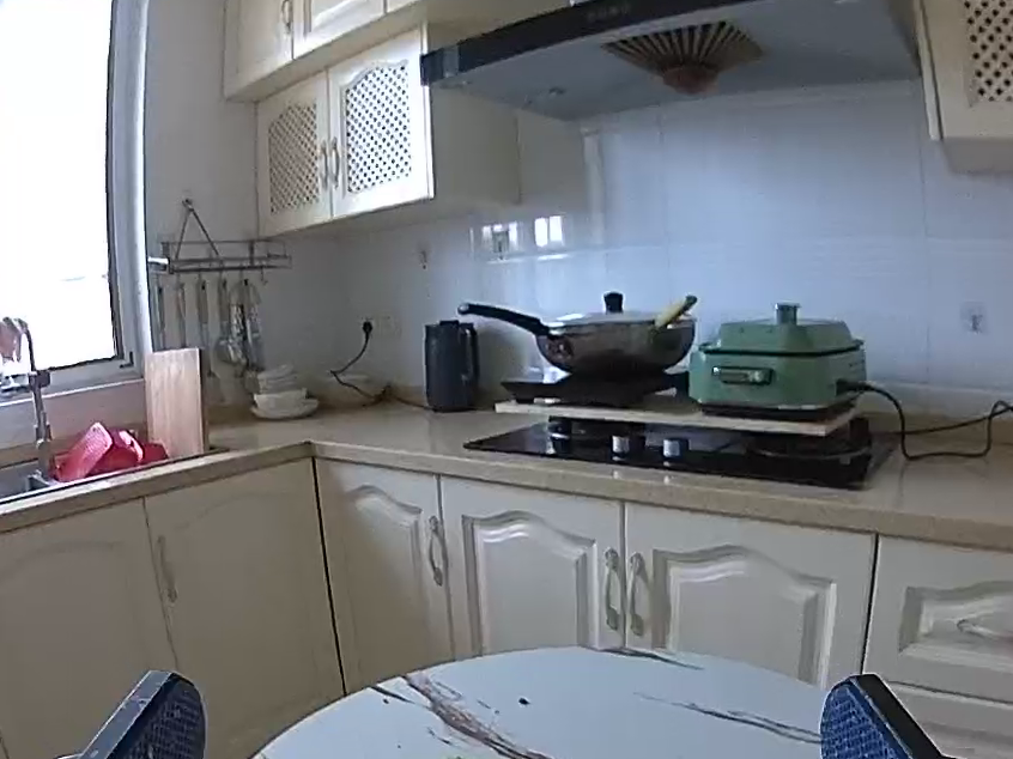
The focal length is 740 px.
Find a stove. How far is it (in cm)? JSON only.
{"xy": [837, 459], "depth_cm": 114.3}
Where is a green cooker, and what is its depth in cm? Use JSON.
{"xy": [784, 366], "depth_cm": 103.7}
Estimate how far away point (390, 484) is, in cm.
149.6
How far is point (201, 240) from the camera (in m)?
1.932
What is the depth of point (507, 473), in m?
1.283
